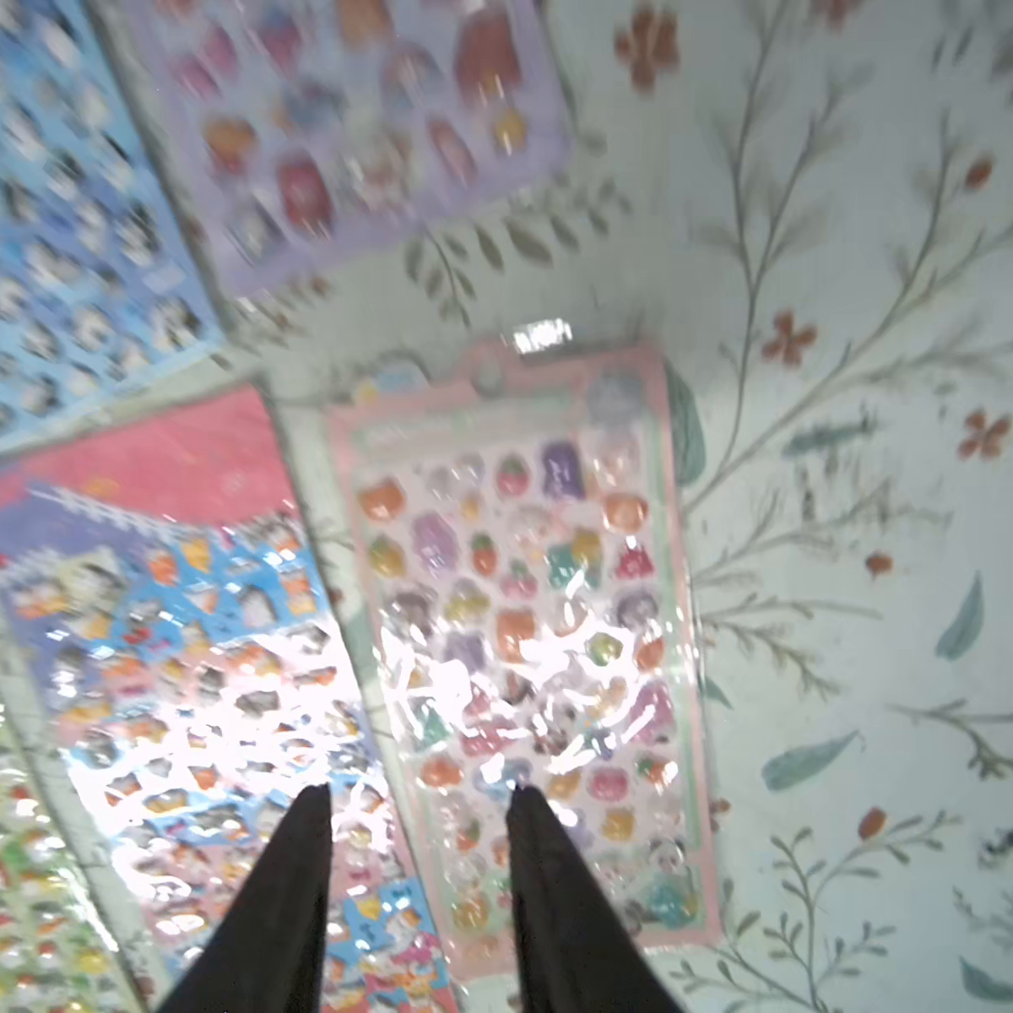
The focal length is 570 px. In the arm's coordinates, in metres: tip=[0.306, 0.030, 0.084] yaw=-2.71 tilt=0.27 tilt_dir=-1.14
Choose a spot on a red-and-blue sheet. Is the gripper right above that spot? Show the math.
Red-and-blue sheet: at (186, 614)
Where the gripper would land: (430, 623)
Gap right in the image ≈ -0.076 m
Gap up in the image ≈ 0.001 m
Image right, in the arm's axes = (cos(yaw), sin(yaw)) = (cos(-2.71), sin(-2.71)) = (-0.908, -0.418)
Image up, in the arm's axes = (-sin(yaw), cos(yaw)) = (0.418, -0.908)
Move = gap right × image right + gap up × image up = -0.076 × (-0.908, -0.418) + 0.001 × (0.418, -0.908) = (0.069, 0.031) m
Goal = tip + move = (0.306, 0.030) + (0.069, 0.031) = (0.375, 0.061) m
Length of the move = √(0.069² + 0.031²) = 0.076 m
Lined up (within 0.02 m)? 0.076 ≥ 0.02, so no
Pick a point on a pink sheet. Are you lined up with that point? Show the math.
Pink sheet: at (528, 631)
Where the gripper would land: (430, 623)
Gap right in the image ≈ 0.030 m
Gap up in the image ≈ -0.003 m
Image right, in the arm's axes = (cos(yaw), sin(yaw)) = (cos(-2.71), sin(-2.71)) = (-0.908, -0.418)
Image up, in the arm's axes = (-sin(yaw), cos(yaw)) = (0.418, -0.908)
Move = gap right × image right + gap up × image up = 0.030 × (-0.908, -0.418) + (-0.003) × (0.418, -0.908) = (-0.028, -0.010) m
Goal = tip + move = (0.306, 0.030) + (-0.028, -0.010) = (0.278, 0.020) m
Length of the move = √((-0.028)² + (-0.010)²) = 0.030 m
Lined up (within 0.02 m)? 0.030 ≥ 0.02, so no
